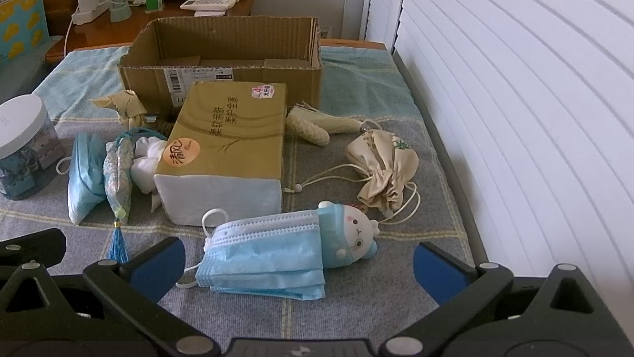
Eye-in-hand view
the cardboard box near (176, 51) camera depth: 47.7 centimetres
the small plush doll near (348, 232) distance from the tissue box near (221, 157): 10.8 centimetres
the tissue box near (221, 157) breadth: 9.4 centimetres
